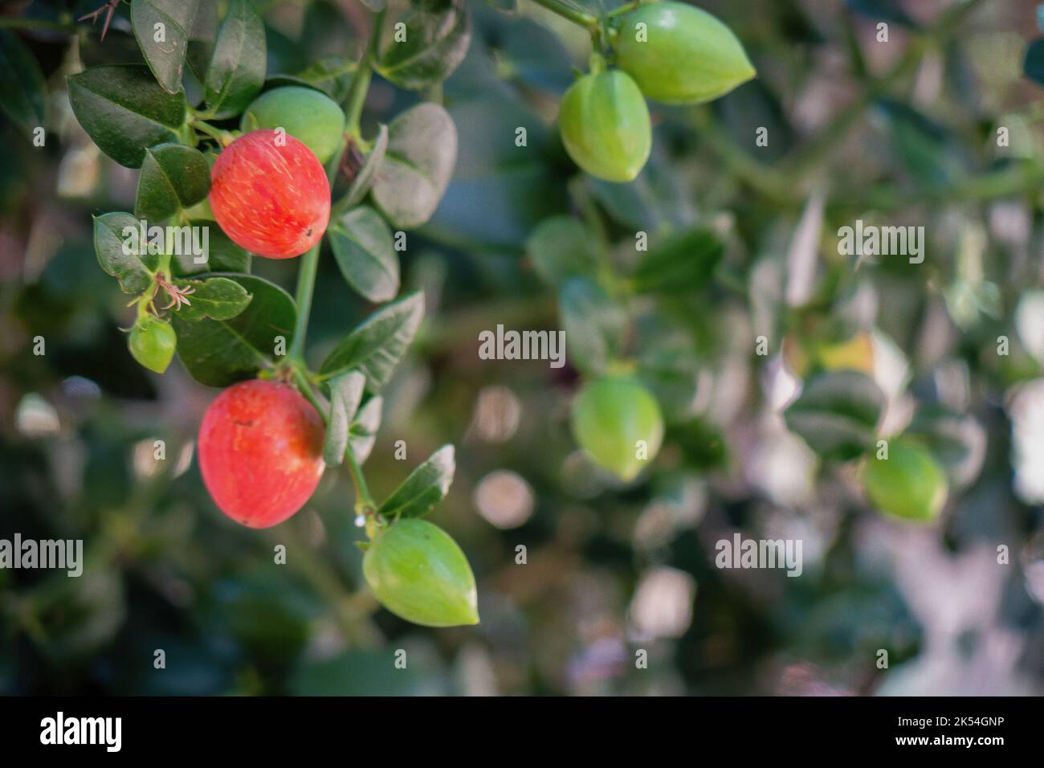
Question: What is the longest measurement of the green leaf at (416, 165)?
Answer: 3.6 cm.

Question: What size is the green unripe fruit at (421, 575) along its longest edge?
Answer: 3.3 cm.

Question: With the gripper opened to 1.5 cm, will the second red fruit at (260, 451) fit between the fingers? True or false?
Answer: False.

